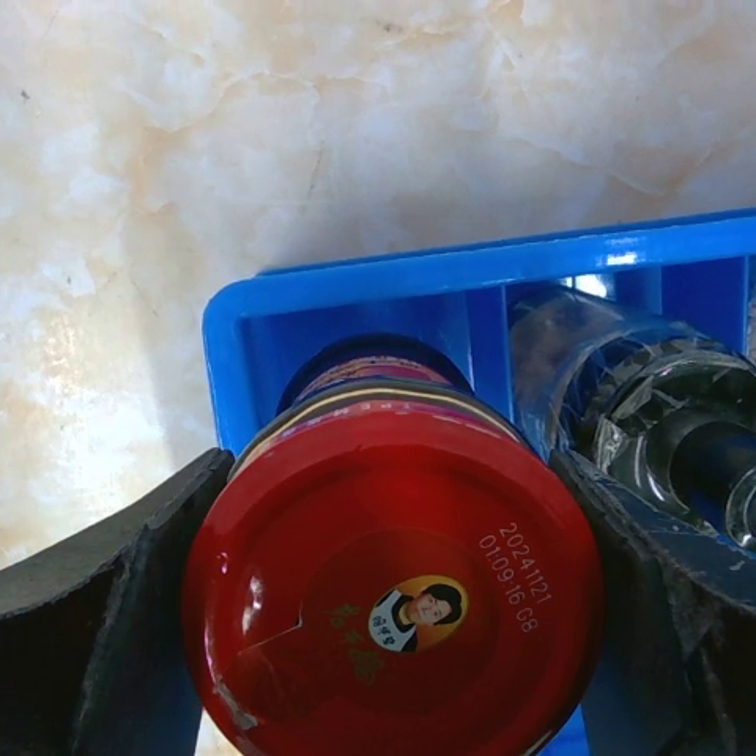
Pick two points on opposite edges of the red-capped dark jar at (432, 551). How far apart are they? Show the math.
Physical span ≈ 6.3 cm
Edge pixels: (191, 551), (597, 551)
Span in pixels = 597 − 191 = 406 px
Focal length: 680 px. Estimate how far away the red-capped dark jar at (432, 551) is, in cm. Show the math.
Depth = focal length × physical span / span in pixels = 680 × 6.3 / 406 = 10.6 cm
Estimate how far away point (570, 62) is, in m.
0.262
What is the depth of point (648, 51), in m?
0.264
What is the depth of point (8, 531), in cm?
28.6
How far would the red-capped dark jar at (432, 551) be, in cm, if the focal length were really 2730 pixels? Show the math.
Depth = focal length × physical span / span in pixels = 2730 × 6.3 / 406 = 42.4 cm
